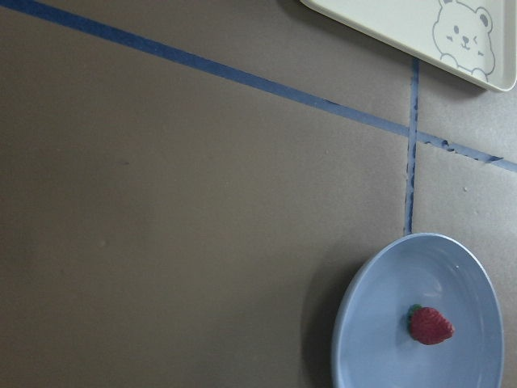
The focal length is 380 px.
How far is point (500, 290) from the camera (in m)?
0.409
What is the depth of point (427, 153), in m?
0.375
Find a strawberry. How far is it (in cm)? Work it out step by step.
Position in the image: (430, 327)
Opposite edges: (420, 342), (436, 310)
Span in the image = √((436 - 420)² + (342 - 310)²) = 36 px
Physical span ≈ 3.2 cm
Depth = focal length · physical span / span in the image = 380 · 3.2 / 36 = 33.8 cm
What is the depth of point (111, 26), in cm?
24.9
